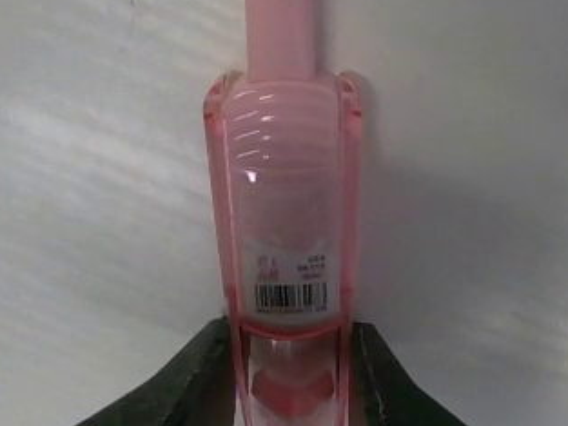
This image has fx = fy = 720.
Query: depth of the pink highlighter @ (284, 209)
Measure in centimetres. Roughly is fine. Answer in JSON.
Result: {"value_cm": 12}
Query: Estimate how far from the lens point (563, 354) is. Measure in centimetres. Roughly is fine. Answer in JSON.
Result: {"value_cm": 14}
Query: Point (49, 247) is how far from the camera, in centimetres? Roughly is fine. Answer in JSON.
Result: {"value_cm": 15}
